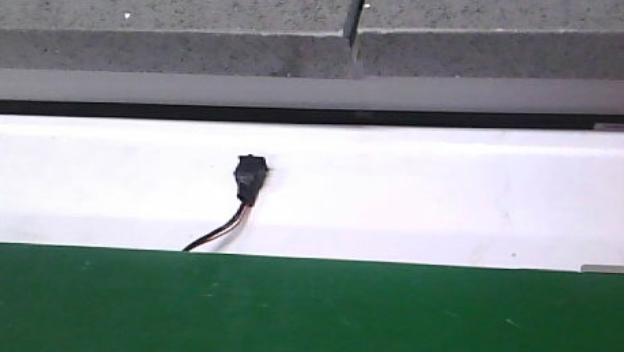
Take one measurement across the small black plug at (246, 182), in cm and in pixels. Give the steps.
Physical size: about 3.5 cm
Edges: (241, 200), (256, 157)
Size in the image = sqrt((256 - 241)^2 + (200 - 157)^2) = 46 px
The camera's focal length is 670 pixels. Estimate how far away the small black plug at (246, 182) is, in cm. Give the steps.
Distance = focal length * physical size / size in the image = 670 * 3.5 / 46 = 51.0 cm
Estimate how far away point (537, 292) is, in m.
0.351
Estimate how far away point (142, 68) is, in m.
0.515
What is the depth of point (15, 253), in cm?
40.6
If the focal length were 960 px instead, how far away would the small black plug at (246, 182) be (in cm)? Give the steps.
Distance = focal length * physical size / size in the image = 960 * 3.5 / 46 = 73.0 cm
